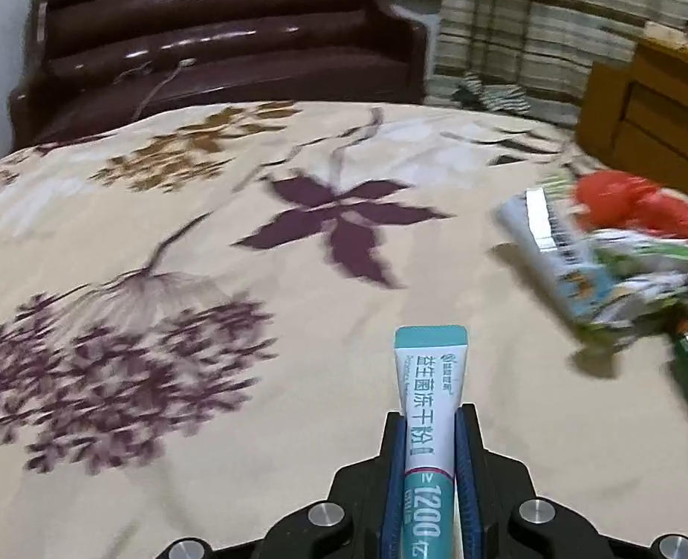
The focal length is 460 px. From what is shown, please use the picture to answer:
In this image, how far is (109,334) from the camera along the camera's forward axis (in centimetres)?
19.7

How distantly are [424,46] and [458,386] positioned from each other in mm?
2122

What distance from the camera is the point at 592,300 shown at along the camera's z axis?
0.191 m

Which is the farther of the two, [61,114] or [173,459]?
[61,114]

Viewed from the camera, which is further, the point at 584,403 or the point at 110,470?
the point at 584,403

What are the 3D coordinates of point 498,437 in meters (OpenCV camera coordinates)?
(0.055, 0.058, 0.153)

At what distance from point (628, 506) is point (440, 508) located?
9.0 centimetres

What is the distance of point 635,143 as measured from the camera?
1546mm

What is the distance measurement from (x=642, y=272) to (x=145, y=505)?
0.861 feet

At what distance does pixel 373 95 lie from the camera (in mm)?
1937

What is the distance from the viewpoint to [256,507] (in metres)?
0.134

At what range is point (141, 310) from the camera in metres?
0.210

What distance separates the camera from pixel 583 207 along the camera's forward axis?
26.6 cm

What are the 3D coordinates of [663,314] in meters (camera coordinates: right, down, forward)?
(0.161, 0.016, 0.191)

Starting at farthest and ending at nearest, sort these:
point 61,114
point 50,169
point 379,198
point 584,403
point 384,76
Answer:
point 384,76, point 61,114, point 50,169, point 379,198, point 584,403

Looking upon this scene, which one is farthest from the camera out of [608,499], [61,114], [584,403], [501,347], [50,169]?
[61,114]

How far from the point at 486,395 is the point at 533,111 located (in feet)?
8.071

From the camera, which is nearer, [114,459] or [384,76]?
[114,459]

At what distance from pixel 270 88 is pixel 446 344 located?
5.903ft

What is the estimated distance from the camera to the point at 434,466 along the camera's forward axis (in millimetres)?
99

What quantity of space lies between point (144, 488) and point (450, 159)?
30.6 cm

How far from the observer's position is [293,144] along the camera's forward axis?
37.2 centimetres

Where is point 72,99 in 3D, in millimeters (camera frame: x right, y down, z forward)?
(-1241, -798, 1660)
